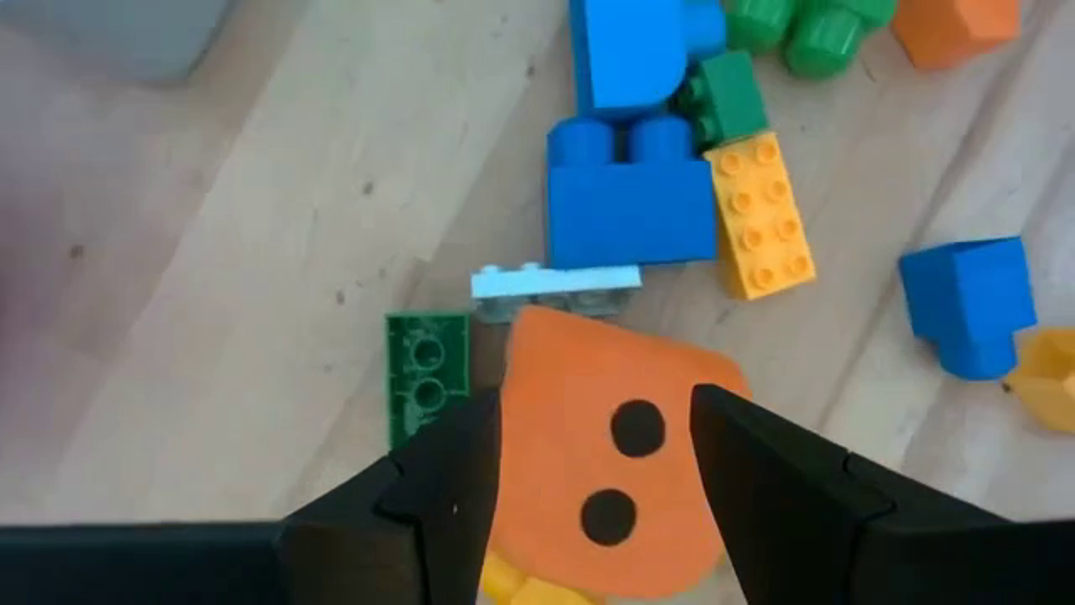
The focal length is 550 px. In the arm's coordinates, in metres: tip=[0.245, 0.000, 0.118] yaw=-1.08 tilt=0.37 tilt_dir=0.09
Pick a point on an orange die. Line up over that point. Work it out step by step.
Orange die: pixel (613, 462)
Spot straight below the gripper: (555, 374)
Error right in the picture ≈ 0.016 m
Error up in the picture ≈ -0.025 m
Picture right, in the arm's axes = (cos(yaw), sin(yaw)) = (cos(-1.08), sin(-1.08)) = (0.471, -0.882)
Picture up, in the arm's axes = (-sin(yaw), cos(yaw)) = (0.882, 0.471)
Move = error right * picture right + error up * picture up = 0.016 * (0.471, -0.882) + (-0.025) * (0.882, 0.471) = (-0.015, -0.026) m
New position = tip + move = (0.245, 0.000) + (-0.015, -0.026) = (0.230, -0.026) m
Distance to move = sqrt((-0.015)^2 + (-0.026)^2) = 0.030 m
Lined up already (within 0.02 m)? 0.030 >= 0.02, so no
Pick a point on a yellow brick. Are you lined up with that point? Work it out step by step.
Yellow brick: pixel (763, 214)
Spot straight below the gripper: (555, 374)
Error right in the picture ≈ 0.093 m
Error up in the picture ≈ 0.056 m
Picture right, in the arm's axes = (cos(yaw), sin(yaw)) = (cos(-1.08), sin(-1.08)) = (0.471, -0.882)
Picture up, in the arm's axes = (-sin(yaw), cos(yaw)) = (0.882, 0.471)
Move = error right * picture right + error up * picture up = 0.093 * (0.471, -0.882) + 0.056 * (0.882, 0.471) = (0.093, -0.056) m
New position = tip + move = (0.245, 0.000) + (0.093, -0.056) = (0.338, -0.056) m
Distance to move = sqrt(0.093^2 + (-0.056)^2) = 0.109 m
Lined up (within 0.02 m)? 0.109 >= 0.02, so no
